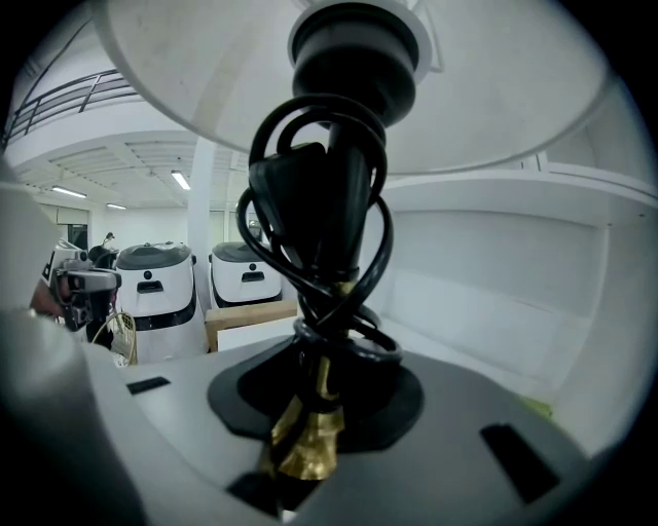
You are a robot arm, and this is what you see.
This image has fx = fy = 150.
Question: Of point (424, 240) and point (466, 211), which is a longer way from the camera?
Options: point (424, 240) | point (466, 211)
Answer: point (424, 240)

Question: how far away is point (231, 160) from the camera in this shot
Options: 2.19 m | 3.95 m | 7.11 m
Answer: 2.19 m

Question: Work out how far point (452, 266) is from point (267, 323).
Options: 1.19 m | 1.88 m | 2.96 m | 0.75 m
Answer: 0.75 m

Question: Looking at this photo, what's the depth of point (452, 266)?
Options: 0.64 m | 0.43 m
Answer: 0.43 m

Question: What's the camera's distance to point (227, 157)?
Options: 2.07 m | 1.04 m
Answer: 2.07 m

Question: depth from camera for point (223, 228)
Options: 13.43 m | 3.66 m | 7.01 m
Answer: 3.66 m

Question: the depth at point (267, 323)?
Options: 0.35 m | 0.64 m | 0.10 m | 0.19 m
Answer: 0.64 m

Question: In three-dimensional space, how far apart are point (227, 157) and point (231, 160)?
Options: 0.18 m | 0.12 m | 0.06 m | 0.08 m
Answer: 0.12 m

